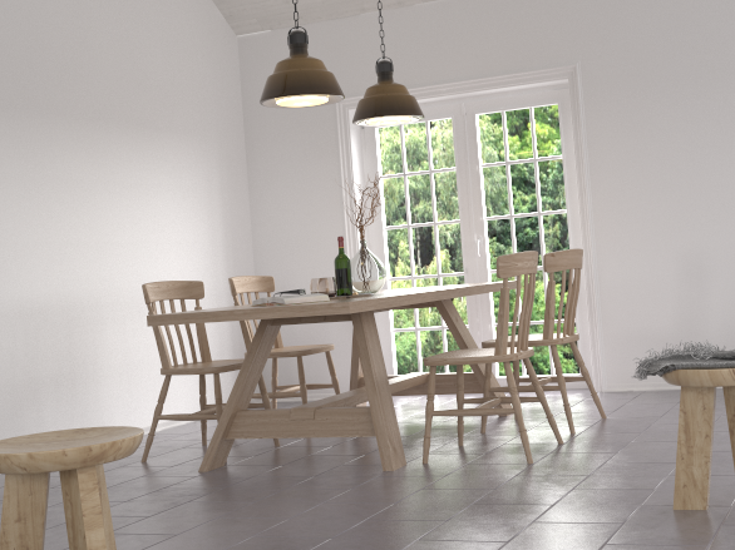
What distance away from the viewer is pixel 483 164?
746cm

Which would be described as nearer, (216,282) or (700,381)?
(700,381)

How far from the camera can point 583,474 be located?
438 cm

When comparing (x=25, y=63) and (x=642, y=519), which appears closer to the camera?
(x=642, y=519)

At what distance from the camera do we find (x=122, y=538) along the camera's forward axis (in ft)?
13.1

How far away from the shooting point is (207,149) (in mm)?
7587

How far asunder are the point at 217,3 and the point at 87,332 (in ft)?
8.77

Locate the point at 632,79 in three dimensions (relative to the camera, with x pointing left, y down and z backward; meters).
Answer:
(-1.65, -1.22, -6.80)

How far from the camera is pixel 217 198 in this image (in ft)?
25.1

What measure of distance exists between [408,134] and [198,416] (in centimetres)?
293

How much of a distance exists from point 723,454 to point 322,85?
2428 millimetres

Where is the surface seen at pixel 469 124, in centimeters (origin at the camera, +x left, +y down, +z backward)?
(-69, -102, -748)

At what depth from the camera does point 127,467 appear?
557 centimetres

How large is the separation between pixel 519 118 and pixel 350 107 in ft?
3.89

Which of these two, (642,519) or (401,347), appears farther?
(401,347)

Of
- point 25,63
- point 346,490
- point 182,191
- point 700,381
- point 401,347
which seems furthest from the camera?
point 401,347

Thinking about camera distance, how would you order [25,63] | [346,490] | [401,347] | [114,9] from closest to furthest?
[346,490]
[25,63]
[114,9]
[401,347]

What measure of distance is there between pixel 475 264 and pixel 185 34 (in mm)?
2480

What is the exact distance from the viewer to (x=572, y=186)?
23.6 ft

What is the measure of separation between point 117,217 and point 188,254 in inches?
29.1

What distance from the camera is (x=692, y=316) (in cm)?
670

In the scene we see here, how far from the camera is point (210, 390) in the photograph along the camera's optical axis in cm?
743

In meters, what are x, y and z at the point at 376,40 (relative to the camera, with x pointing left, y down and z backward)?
(-0.06, -1.60, -7.55)
